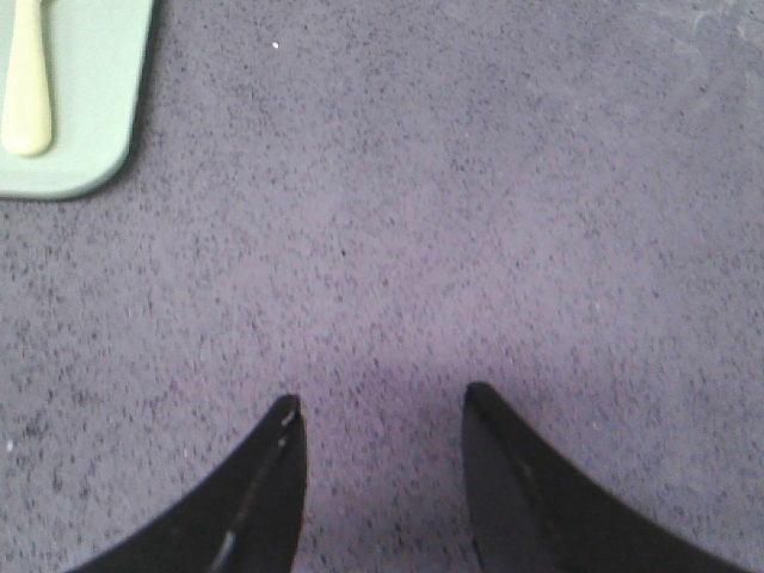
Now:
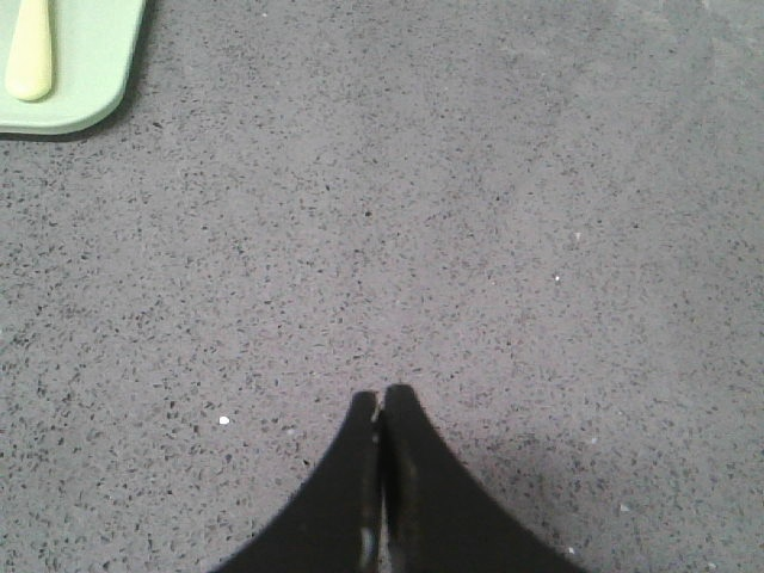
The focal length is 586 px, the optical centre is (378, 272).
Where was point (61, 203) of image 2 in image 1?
[67, 275]
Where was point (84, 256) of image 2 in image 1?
[93, 337]
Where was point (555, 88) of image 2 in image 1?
[580, 135]
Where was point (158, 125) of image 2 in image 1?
[166, 182]
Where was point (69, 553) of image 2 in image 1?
out of view
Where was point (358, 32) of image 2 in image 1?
[375, 67]
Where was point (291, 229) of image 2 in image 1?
[307, 303]
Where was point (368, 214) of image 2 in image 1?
[385, 284]
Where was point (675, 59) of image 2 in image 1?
[706, 98]
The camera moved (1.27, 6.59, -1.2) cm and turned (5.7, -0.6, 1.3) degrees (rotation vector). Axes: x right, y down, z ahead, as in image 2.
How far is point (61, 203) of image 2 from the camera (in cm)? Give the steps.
In image 1: (67, 275)
Lens distortion: small
Without the rotation = (67, 275) rotated by (-5.7, 0.6, -1.3) degrees = (74, 340)
Parallax in y = 340 - 203 = 137 px
Pixels from centre = 340 - 272 = 68 px
Depth = (focal length · move down - pixels from centre · move ahead) / parallax = (586 · 6.59 - 68 · (-1.2)) / 137 = (3861.74 - (-81.6)) / 137 = 3943.34 / 137 = 28.8 cm
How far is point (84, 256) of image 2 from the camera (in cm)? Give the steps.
In image 1: (93, 337)
Lens distortion: small
Without the rotation = (93, 337) rotated by (-5.7, 0.6, -1.3) degrees = (98, 403)
Parallax in y = 403 - 256 = 147 px
Pixels from centre = 403 - 272 = 131 px
Depth = (focal length · move down - pixels from centre · move ahead) / parallax = (586 · 6.59 - 131 · (-1.2)) / 147 = (3861.74 - (-157.2)) / 147 = 4018.94 / 147 = 27.3 cm
